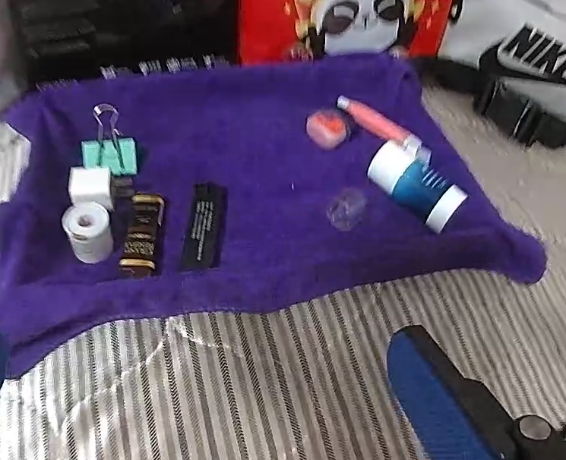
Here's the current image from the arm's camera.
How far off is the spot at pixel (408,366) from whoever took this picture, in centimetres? ~11 cm.
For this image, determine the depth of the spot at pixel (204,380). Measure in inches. ~10 in.
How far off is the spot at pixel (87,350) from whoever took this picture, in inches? ~10 in.
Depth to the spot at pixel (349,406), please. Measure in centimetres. ~27 cm.
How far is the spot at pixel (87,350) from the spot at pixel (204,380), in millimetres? ~75 mm.
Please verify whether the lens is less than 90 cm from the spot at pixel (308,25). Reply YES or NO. YES.
